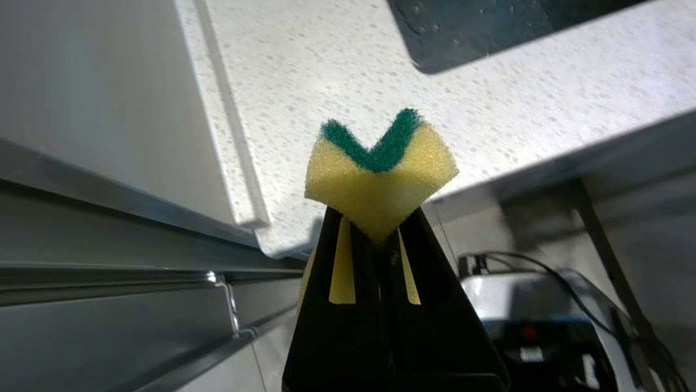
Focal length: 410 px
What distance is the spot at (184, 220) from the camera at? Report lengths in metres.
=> Roughly 0.219m from the viewpoint.
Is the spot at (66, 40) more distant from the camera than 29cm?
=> no
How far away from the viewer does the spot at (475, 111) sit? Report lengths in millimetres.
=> Somewhere near 343mm.
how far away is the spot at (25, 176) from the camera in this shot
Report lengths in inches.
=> Around 4.6in.
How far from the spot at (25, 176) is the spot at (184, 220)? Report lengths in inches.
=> Straight line: 4.1in.
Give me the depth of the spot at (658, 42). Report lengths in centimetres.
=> The camera is 35.0cm from the spot at (658, 42).
